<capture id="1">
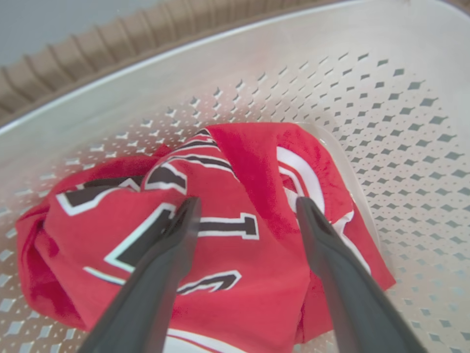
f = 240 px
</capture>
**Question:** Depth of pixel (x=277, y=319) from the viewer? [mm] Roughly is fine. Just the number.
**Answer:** 130

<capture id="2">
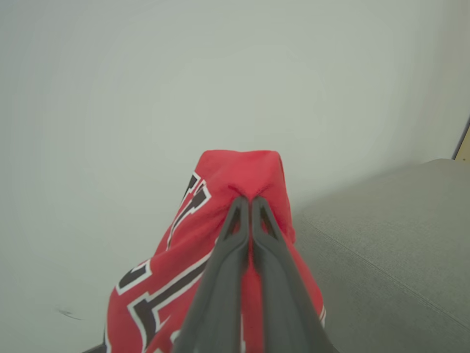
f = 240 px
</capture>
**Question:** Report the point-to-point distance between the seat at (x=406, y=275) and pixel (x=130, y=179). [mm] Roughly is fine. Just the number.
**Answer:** 505

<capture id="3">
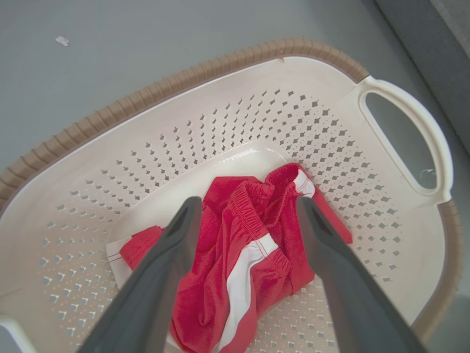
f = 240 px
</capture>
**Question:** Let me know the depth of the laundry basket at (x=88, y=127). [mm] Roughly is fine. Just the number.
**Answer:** 142

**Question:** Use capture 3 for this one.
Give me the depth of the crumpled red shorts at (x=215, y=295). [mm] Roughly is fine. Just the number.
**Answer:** 212

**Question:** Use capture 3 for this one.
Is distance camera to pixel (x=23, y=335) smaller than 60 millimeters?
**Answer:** No

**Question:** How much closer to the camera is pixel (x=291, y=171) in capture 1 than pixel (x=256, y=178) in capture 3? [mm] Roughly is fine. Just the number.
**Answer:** 132

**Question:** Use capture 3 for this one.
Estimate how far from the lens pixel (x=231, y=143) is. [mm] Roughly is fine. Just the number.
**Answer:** 285

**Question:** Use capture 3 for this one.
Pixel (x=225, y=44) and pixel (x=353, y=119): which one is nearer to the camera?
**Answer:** pixel (x=353, y=119)

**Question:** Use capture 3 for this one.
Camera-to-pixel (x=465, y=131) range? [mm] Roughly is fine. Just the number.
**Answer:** 305

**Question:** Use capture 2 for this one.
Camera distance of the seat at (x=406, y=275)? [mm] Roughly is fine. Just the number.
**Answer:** 385

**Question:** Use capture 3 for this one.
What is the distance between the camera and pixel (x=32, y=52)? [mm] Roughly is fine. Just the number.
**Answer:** 293

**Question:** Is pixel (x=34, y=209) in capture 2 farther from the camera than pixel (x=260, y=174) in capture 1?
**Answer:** Yes

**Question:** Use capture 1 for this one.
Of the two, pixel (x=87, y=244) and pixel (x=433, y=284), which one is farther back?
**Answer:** pixel (x=433, y=284)

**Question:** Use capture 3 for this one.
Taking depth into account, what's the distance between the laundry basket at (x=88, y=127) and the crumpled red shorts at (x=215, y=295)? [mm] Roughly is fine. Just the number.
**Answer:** 163

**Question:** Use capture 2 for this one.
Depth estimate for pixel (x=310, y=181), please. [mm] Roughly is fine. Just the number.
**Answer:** 725

